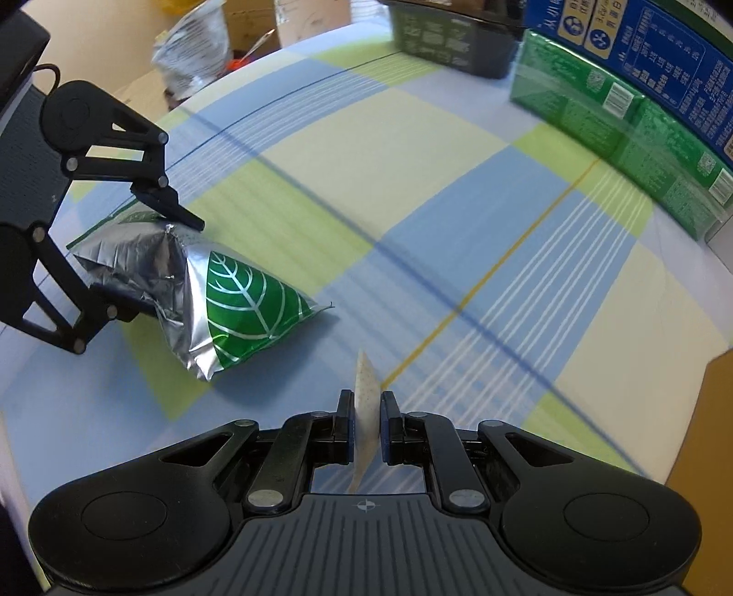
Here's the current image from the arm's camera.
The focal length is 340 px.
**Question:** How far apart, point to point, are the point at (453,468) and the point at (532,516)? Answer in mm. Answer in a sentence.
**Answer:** The straight-line distance between the point at (453,468) and the point at (532,516) is 22 millimeters.

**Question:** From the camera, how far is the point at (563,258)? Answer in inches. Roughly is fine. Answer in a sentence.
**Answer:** The distance from the camera to the point at (563,258) is 8 inches.

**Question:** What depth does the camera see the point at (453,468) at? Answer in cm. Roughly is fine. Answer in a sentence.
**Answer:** The distance from the camera to the point at (453,468) is 7 centimeters.

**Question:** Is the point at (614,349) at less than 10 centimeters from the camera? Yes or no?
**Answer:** no

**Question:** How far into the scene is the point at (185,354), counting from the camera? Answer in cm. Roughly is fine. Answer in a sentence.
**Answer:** The point at (185,354) sits 14 centimeters from the camera.

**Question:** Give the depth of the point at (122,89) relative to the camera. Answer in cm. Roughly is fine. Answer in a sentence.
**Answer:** The point at (122,89) has a depth from the camera of 97 centimeters.

